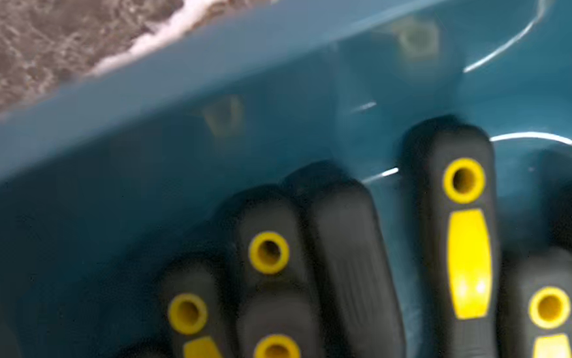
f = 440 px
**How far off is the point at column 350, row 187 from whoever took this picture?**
90 mm

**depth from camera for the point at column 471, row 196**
87 mm

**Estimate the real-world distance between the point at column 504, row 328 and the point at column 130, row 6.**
112 mm

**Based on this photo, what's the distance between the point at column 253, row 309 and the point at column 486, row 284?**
49 mm

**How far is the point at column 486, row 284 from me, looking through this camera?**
87 mm

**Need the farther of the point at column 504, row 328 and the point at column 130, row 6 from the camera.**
the point at column 130, row 6

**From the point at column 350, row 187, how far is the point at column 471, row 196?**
25 mm

